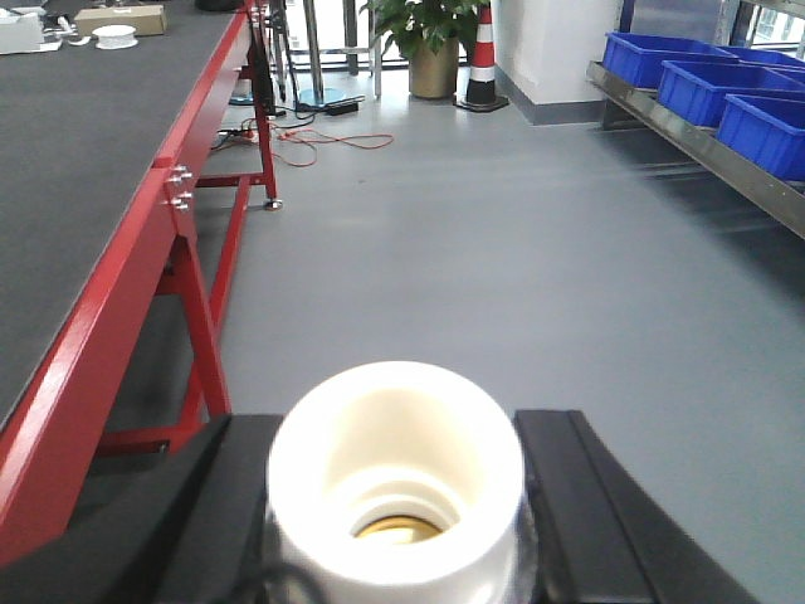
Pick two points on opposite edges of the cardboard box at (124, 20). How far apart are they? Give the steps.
Real size ≈ 26.1 cm
Endpoints: (74, 20), (165, 20)
Size in pixels = 165 - 74 = 91 px
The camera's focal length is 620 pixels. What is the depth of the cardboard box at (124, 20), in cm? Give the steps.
Distance from the camera = focal length * real size / size in pixels = 620 * 26.1 / 91 = 177.8 cm
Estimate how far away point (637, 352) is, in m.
1.747
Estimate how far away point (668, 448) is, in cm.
146.5
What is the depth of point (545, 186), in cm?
265.4
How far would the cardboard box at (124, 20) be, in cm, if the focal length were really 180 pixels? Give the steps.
Distance from the camera = focal length * real size / size in pixels = 180 * 26.1 / 91 = 51.6 cm
